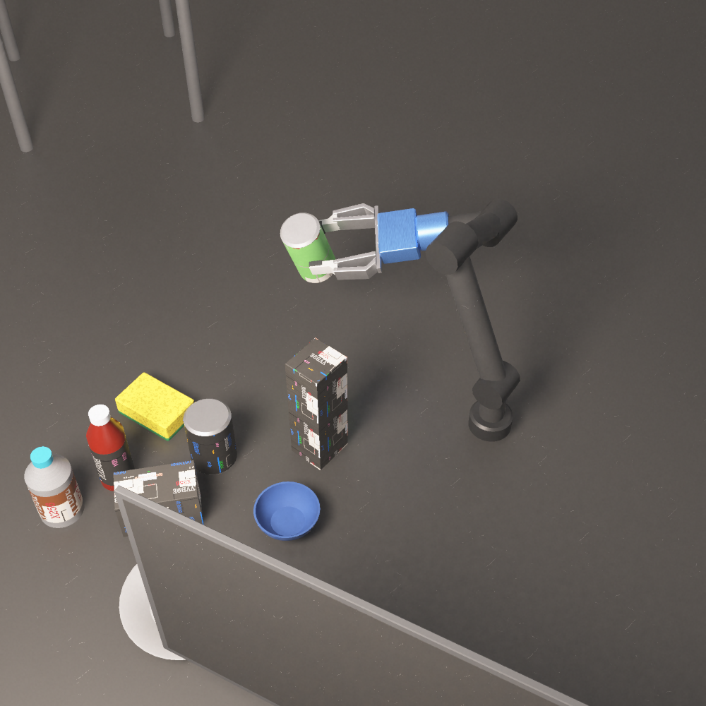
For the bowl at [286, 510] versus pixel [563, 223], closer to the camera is the bowl at [286, 510].
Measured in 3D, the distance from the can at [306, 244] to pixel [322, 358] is twenty-one centimetres.
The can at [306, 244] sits one hundred fifty-seven centimetres from the camera.
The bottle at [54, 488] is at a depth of one hundred forty-five centimetres.
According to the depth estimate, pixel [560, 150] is two hundred sixteen centimetres from the camera.
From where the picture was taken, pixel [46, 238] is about one hundred ninety-seven centimetres away.
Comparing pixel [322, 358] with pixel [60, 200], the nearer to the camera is pixel [322, 358].
